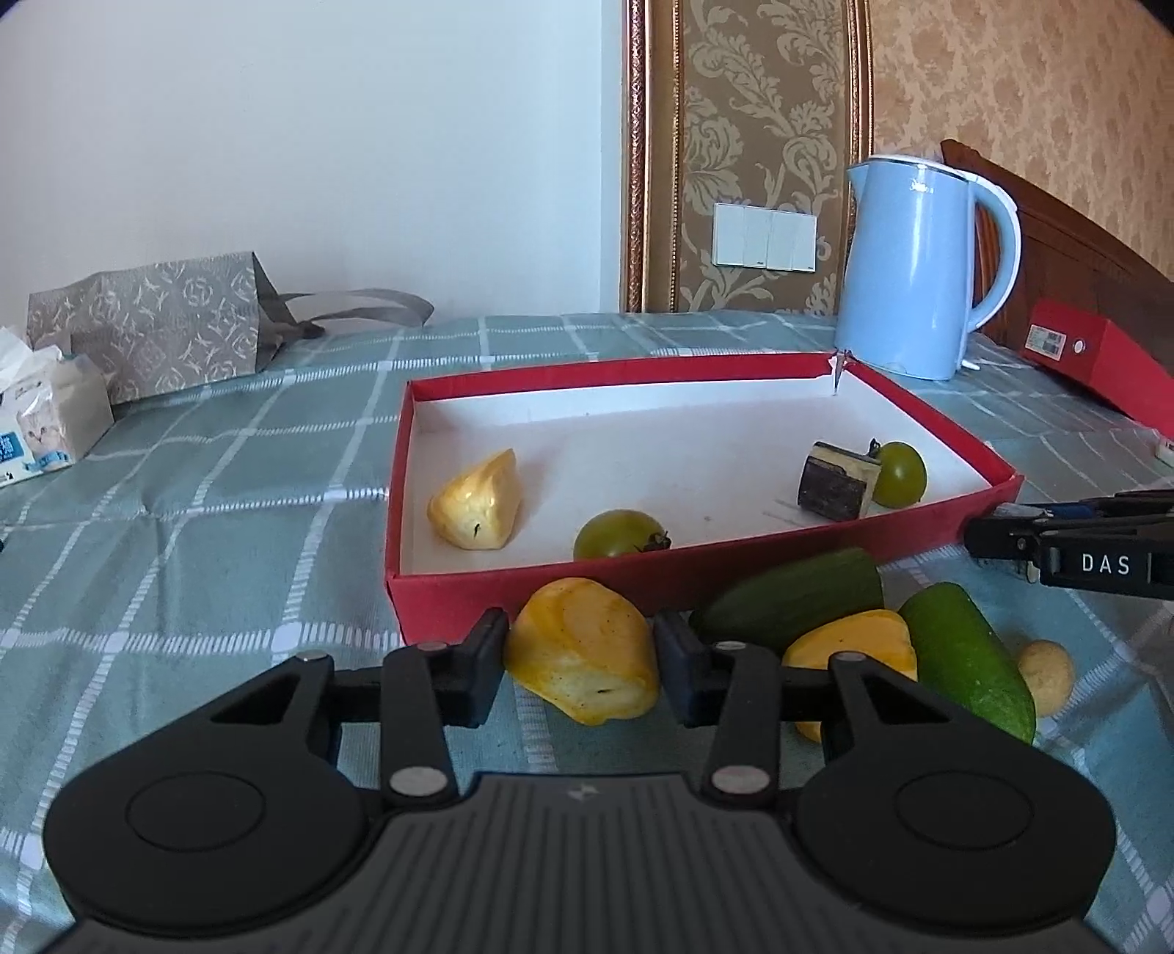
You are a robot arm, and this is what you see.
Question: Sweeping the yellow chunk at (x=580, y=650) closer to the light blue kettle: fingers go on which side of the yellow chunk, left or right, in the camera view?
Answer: left

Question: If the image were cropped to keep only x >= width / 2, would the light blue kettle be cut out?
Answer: no

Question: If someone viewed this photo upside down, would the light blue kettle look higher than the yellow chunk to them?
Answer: no

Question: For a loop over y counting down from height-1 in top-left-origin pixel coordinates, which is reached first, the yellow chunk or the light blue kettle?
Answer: the yellow chunk

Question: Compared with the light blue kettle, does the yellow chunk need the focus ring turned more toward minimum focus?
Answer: yes

